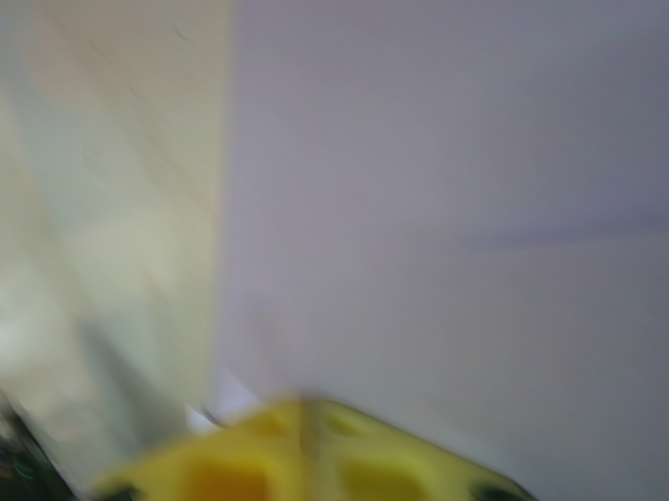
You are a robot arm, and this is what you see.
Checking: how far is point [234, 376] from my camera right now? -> 4.6in
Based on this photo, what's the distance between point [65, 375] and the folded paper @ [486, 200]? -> 10.0in
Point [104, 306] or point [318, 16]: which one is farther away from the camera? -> point [104, 306]
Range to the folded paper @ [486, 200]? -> 2.3in
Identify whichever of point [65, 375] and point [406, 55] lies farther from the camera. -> point [65, 375]
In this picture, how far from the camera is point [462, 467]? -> 2.8in
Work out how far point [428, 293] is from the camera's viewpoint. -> 2.7in
